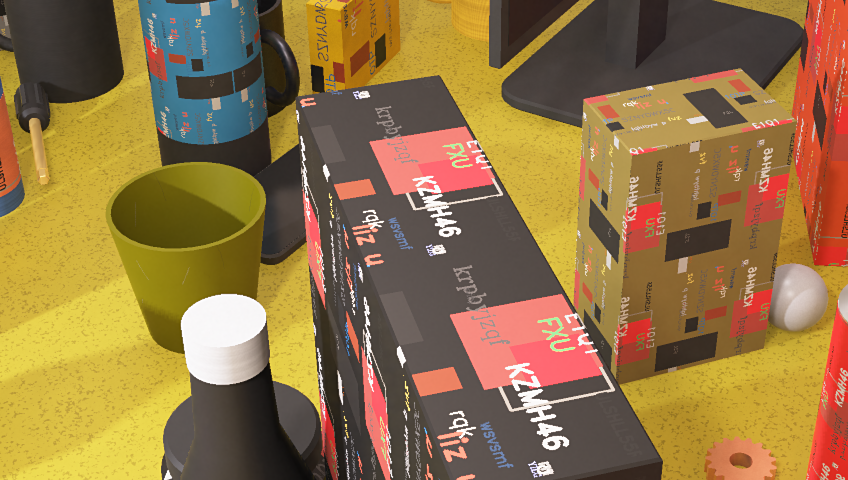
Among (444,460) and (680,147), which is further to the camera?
(680,147)

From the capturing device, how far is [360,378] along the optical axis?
48.5 cm

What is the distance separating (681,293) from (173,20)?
361 mm

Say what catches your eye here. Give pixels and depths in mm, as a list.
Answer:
- ball (797, 298): 853 mm
- box (680, 221): 788 mm

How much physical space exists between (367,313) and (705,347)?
439 mm

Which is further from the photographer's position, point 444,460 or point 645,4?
point 645,4

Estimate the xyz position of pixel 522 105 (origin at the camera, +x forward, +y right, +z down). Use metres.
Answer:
(1.086, 0.072, -0.098)

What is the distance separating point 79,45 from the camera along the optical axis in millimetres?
1091

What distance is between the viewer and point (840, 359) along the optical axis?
69.2 centimetres

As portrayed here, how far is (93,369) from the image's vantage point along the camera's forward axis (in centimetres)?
86.3

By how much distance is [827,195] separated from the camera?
90.0 centimetres

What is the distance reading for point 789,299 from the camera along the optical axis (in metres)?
0.854

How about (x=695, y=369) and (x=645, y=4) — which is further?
(x=645, y=4)

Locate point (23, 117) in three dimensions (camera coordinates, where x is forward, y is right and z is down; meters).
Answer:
(1.065, -0.286, -0.088)

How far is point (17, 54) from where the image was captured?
3.633 ft

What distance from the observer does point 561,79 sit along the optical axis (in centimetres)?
110.8

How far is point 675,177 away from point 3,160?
0.455 metres

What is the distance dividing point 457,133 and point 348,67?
60.4cm
